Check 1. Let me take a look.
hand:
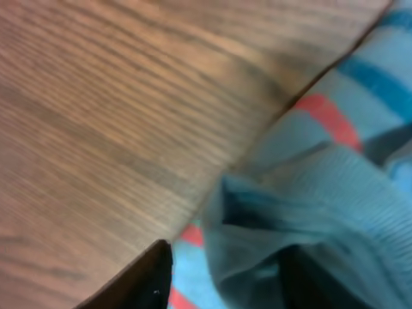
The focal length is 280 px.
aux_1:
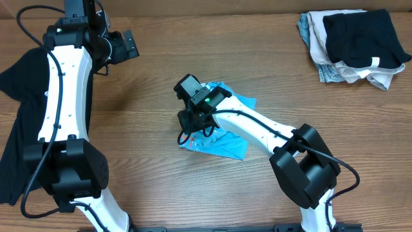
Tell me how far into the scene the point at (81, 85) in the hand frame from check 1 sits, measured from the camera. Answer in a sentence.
It's 0.160 m away.
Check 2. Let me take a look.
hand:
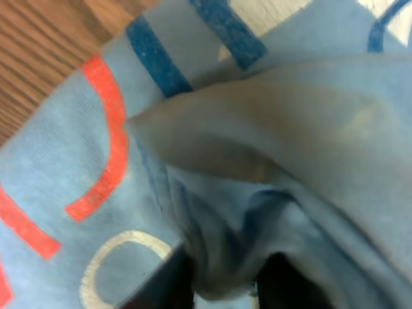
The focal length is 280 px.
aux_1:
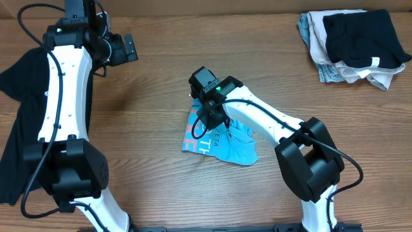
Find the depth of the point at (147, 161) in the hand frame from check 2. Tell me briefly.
0.095 m or so.
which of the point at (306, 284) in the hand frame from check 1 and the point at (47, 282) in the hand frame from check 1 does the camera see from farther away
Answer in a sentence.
It's the point at (47, 282) in the hand frame from check 1.
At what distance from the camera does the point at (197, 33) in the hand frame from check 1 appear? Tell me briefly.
Approximately 0.135 m.
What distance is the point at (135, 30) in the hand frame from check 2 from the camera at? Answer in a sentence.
It's about 0.086 m away.
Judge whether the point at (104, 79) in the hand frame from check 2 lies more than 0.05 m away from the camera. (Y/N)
Y
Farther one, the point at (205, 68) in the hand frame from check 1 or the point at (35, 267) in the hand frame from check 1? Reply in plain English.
Farther: the point at (35, 267) in the hand frame from check 1
